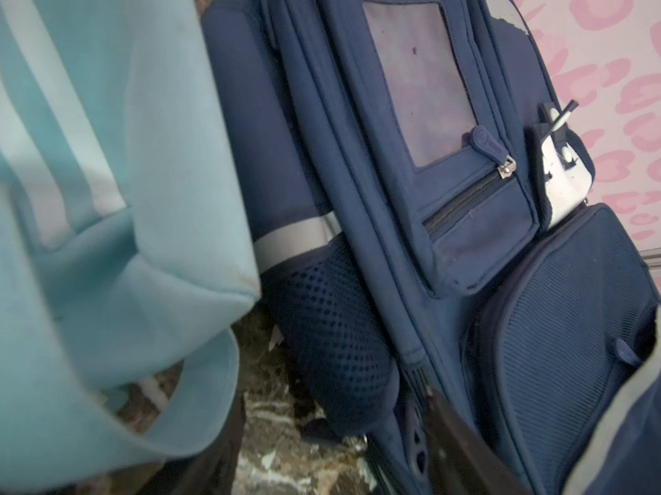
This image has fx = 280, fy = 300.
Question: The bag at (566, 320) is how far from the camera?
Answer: About 6.8 in.

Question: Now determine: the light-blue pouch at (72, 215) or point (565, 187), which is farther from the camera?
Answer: Point (565, 187).

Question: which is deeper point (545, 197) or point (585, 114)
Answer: Point (585, 114).

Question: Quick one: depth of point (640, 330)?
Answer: About 8.8 in.

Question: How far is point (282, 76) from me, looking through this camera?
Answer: About 4.4 in.

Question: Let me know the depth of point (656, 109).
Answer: About 15.5 in.

